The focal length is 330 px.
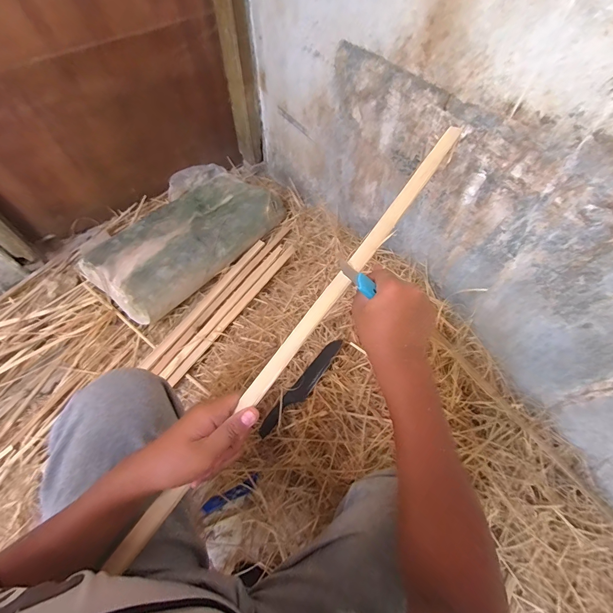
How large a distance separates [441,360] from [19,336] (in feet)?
3.743

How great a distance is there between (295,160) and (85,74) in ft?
2.037

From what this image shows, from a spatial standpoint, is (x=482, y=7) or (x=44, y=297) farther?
(x=44, y=297)

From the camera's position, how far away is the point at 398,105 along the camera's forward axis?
0.678 meters

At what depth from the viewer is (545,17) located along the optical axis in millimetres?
424

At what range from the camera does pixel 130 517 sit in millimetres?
348

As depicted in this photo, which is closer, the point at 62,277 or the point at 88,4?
the point at 88,4

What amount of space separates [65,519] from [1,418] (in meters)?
0.727

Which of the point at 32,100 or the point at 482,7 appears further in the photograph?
the point at 32,100

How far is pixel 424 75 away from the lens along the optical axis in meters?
0.598

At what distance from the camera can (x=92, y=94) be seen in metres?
0.931

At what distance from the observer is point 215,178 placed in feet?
3.961

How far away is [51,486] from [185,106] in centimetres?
112.8

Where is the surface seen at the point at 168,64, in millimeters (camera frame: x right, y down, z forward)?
(-412, -724, 982)

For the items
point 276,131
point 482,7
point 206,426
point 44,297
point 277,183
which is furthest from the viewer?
point 277,183

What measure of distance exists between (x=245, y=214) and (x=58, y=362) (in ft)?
2.206

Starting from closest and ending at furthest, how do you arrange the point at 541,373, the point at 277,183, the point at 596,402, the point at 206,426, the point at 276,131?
the point at 206,426, the point at 596,402, the point at 541,373, the point at 276,131, the point at 277,183

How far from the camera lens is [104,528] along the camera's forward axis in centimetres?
33.9

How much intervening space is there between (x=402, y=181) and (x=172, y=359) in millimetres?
749

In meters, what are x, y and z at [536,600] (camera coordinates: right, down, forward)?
(0.445, 0.569, 0.635)

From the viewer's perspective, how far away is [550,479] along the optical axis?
2.310 ft

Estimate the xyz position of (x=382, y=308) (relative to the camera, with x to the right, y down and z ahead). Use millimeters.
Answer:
(83, 2, 357)

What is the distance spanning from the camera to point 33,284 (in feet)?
3.461
